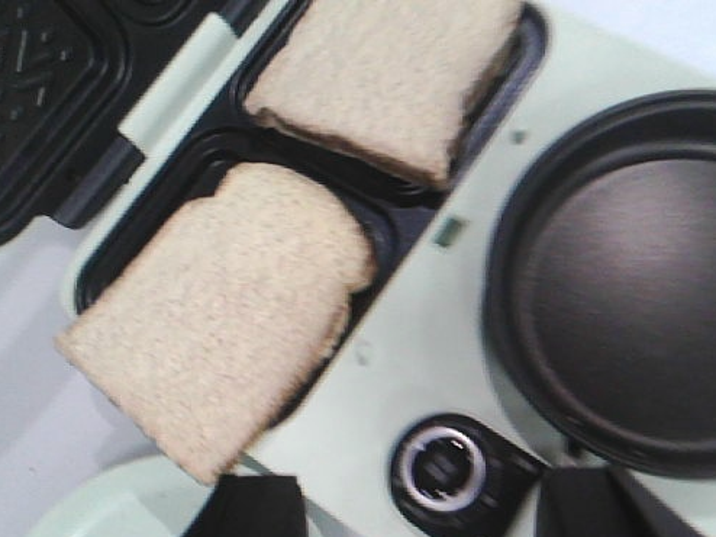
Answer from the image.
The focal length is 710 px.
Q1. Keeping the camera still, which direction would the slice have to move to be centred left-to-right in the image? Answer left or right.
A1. right

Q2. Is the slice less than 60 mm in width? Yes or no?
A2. No

